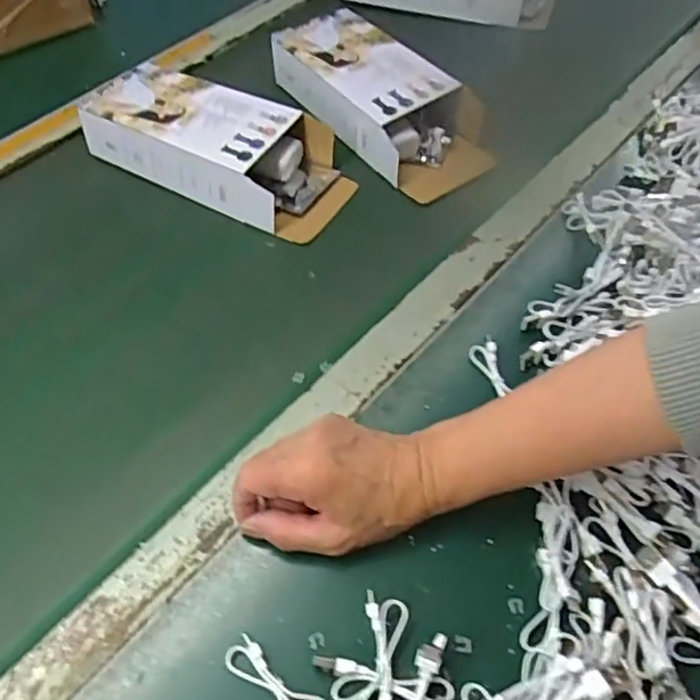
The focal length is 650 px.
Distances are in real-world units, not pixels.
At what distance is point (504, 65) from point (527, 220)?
412mm

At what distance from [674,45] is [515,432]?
56.6 cm

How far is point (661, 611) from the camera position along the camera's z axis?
0.36 m

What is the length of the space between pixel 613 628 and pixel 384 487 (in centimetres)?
14.4

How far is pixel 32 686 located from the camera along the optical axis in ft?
1.18

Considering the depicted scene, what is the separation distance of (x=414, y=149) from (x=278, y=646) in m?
0.44

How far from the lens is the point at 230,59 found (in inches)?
29.44

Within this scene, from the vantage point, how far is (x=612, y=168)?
59.0 centimetres

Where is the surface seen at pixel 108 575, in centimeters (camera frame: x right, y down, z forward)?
(-14.8, 13.8, 39.5)

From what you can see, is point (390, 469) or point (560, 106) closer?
point (390, 469)

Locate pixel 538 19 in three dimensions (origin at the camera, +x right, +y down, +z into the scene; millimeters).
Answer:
(232, -406, 795)

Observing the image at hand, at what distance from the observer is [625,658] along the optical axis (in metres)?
0.35

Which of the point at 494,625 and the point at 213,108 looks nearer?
the point at 494,625

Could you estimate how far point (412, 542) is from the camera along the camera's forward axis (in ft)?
1.30

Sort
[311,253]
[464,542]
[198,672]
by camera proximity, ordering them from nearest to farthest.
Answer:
[198,672], [464,542], [311,253]

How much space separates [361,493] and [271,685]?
0.11 meters

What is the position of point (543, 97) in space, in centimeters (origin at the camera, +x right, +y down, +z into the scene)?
(29.0, -37.9, 97.1)

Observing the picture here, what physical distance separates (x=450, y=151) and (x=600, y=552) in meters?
0.39

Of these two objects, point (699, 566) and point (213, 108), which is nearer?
point (699, 566)

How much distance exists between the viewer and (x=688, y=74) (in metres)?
0.66

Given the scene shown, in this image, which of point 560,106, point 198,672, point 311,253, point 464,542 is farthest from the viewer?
point 560,106

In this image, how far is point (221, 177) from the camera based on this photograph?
562 mm

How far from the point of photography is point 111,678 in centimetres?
35.6
